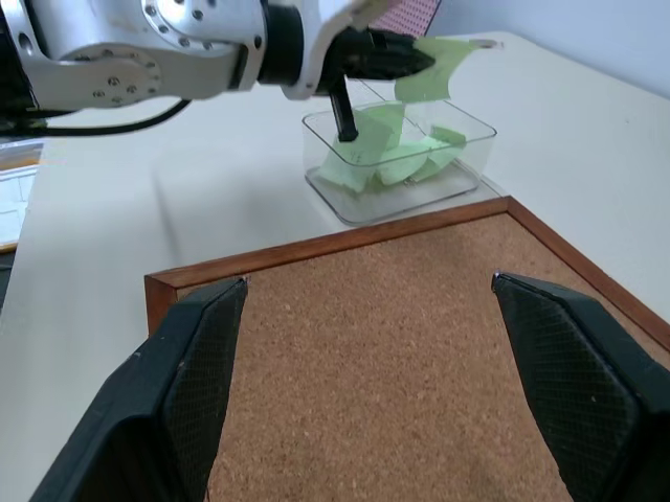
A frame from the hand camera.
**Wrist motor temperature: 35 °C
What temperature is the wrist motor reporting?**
35 °C

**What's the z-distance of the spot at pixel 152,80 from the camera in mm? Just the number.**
219

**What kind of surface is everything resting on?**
A white tabletop

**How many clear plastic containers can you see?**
One

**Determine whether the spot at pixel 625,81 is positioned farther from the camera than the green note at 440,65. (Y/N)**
Y

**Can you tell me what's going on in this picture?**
A robot arm holds a pale green piece of paper above a clear container with more green pieces in it, next to a wood-framed cork board on a white table.

